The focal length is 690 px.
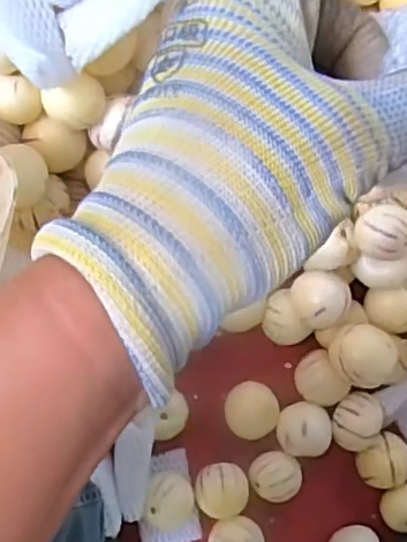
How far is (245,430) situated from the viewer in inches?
25.40

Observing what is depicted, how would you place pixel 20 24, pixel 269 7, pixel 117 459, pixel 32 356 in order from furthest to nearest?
pixel 117 459 > pixel 20 24 > pixel 269 7 > pixel 32 356

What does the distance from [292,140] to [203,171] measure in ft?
0.08

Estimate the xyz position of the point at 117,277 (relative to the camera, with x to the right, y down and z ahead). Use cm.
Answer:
(-2.0, 0.1, 15.9)

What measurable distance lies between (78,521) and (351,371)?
0.883ft

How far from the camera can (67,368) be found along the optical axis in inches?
6.34

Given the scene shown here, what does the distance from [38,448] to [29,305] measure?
34 mm

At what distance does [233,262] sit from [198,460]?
21.44 inches

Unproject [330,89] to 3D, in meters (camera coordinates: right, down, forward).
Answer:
(0.033, -0.047, 0.179)

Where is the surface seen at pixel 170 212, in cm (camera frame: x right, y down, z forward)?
(-0.8, -1.4, 16.4)

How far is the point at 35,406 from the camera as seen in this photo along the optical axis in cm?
16.1

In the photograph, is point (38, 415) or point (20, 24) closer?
point (38, 415)

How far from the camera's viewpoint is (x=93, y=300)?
160 mm

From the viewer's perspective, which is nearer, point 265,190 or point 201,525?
point 265,190

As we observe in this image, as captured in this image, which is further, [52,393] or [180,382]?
[180,382]

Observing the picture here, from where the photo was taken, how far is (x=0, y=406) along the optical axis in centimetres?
16.0

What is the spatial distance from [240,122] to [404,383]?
549mm

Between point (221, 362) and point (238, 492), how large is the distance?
12.4 cm

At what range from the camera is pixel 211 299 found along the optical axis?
17.1 cm

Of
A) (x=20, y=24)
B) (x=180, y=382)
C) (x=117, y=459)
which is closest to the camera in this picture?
(x=20, y=24)

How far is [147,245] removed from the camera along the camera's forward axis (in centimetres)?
16.4

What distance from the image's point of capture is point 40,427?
0.532 feet

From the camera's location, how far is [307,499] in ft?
2.18
